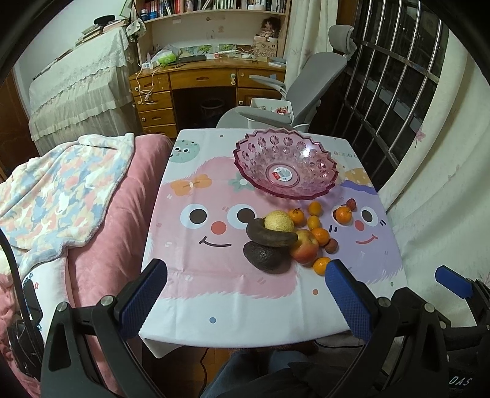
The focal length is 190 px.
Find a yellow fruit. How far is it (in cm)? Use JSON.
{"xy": [278, 220], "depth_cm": 35.5}
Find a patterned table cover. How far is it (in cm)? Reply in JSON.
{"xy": [215, 300], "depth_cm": 33.0}
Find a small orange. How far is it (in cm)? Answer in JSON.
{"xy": [322, 235], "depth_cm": 37.4}
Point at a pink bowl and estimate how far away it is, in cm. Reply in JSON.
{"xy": [281, 162], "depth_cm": 54.9}
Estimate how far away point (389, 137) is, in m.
0.56
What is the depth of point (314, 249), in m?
0.34
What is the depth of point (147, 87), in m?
1.06
